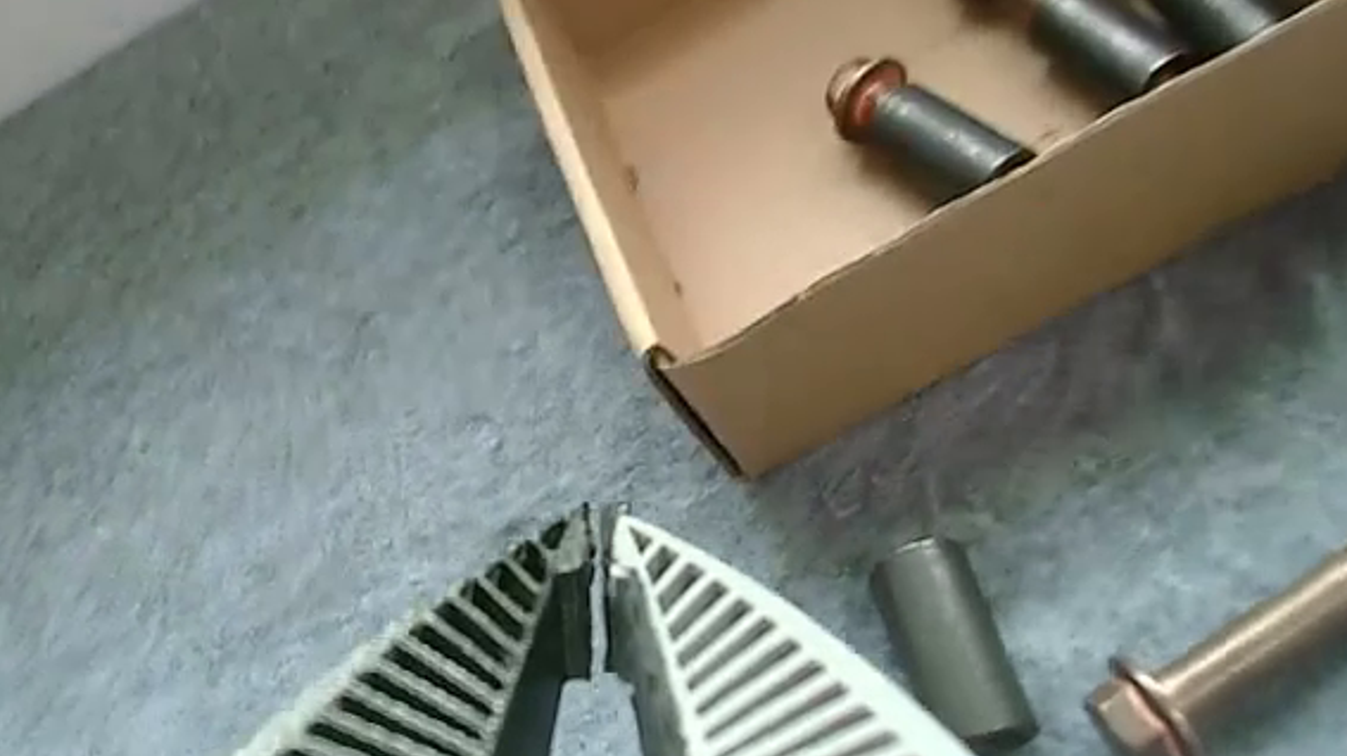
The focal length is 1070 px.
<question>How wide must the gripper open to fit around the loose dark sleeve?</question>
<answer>0.7 inches</answer>
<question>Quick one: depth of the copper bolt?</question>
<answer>That's 6.5 inches.</answer>
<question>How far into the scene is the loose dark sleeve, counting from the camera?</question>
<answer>I'd estimate 7.0 inches.</answer>
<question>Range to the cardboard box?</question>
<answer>About 7.8 inches.</answer>
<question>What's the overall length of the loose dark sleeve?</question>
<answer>Estimated 1.4 inches.</answer>
